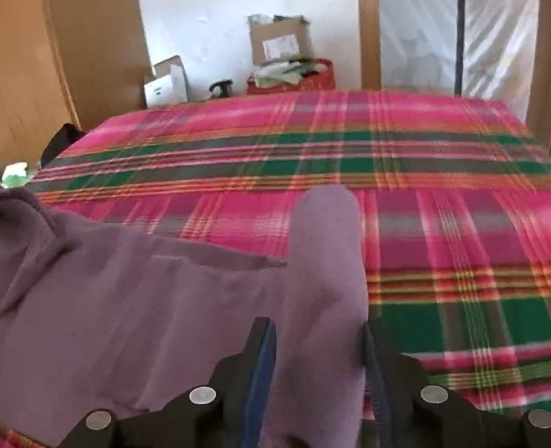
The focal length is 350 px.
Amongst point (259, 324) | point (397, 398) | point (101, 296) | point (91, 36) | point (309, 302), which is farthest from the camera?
point (91, 36)

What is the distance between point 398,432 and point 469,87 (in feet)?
5.851

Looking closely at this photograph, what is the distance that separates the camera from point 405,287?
217 mm

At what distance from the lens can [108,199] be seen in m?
0.380

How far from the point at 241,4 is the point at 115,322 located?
54.52 inches

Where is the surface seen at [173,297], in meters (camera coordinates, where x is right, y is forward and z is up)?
(-0.067, 0.222, -0.047)

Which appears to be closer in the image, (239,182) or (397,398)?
(397,398)

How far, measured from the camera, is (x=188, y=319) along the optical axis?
20.6 cm

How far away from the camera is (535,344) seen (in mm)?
160

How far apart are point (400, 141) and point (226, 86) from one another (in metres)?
1.209

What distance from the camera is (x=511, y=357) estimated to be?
0.159 m

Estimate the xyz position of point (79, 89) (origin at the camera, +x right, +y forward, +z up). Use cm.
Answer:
(-71.5, 107.0, 47.7)

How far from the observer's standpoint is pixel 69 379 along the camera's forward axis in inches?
7.41

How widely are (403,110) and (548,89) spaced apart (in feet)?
3.955

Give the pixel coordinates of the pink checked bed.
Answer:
(469, 208)

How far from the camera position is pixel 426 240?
0.247 m

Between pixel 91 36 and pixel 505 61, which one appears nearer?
pixel 91 36

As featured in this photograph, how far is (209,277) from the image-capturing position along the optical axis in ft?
0.750
